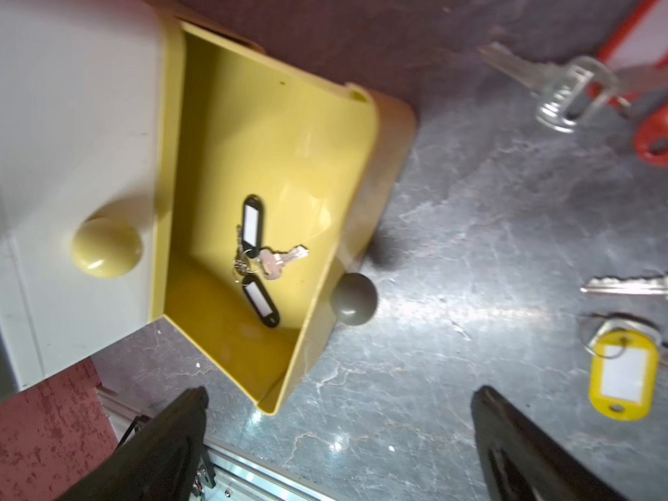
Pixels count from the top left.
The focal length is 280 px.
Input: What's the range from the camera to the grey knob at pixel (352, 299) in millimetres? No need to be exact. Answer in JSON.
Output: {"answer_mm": 154}
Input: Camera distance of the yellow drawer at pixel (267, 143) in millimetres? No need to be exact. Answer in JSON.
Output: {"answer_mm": 199}
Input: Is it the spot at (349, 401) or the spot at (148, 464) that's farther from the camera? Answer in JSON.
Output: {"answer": "spot at (349, 401)"}
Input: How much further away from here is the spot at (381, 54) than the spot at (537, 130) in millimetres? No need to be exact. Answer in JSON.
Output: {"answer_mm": 23}
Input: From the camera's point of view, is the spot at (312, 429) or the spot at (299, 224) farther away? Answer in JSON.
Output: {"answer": "spot at (312, 429)"}
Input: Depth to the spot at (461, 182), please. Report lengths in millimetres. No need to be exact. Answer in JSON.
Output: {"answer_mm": 150}
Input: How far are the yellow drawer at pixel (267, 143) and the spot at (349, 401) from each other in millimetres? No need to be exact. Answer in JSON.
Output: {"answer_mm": 205}
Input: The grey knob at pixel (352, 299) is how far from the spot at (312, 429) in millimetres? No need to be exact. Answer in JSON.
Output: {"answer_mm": 192}
